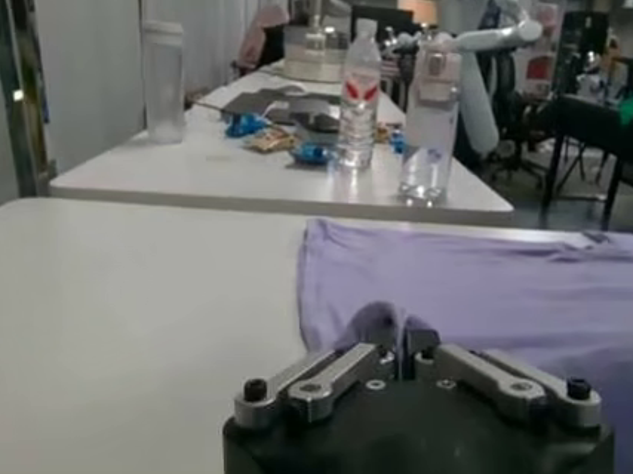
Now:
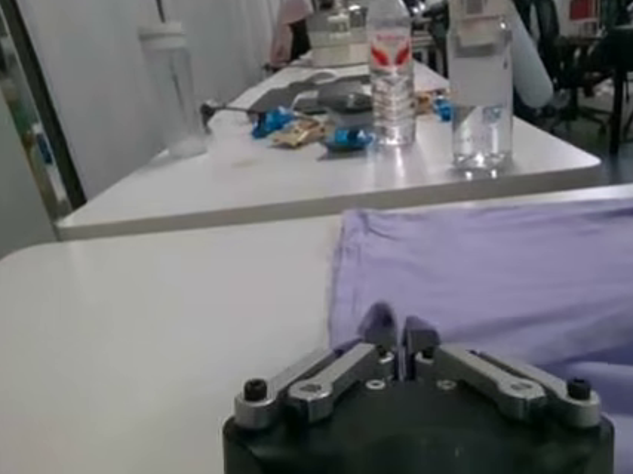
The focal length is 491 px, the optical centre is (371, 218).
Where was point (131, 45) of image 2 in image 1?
[105, 19]
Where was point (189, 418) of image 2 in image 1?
[182, 337]
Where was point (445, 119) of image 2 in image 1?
[398, 151]
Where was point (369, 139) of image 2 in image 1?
[331, 158]
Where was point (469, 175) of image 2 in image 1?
[409, 202]
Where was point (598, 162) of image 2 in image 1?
[512, 209]
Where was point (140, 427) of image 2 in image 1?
[145, 338]
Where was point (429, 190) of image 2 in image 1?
[375, 209]
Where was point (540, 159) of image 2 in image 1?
[466, 198]
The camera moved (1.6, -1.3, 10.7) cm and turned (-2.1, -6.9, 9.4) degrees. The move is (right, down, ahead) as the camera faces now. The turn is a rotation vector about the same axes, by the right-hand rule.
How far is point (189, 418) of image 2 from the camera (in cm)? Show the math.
Match in image 1: (182, 337)
Lens distortion: small
Corrected for the turn = (182, 337) rotated by (2.1, 6.9, -9.4) degrees = (268, 338)
Shift in y = 338 - 418 = -80 px
Pixels from centre = 338 - 218 = 120 px
Depth = (focal length * move down - pixels from centre * move ahead) / shift = (491 * (-1.3) - 120 * 10.7) / (-80) = (-638.3 - 1284) / (-80) = -1922.3 / (-80) = 24.0 cm
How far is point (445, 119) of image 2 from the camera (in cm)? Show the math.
Match in image 1: (398, 151)
Lens distortion: small
Corrected for the turn = (398, 151) rotated by (2.1, 6.9, -9.4) degrees = (445, 123)
Shift in y = 123 - 119 = 4 px, too small to triangulate
Depth: about 80.2 cm
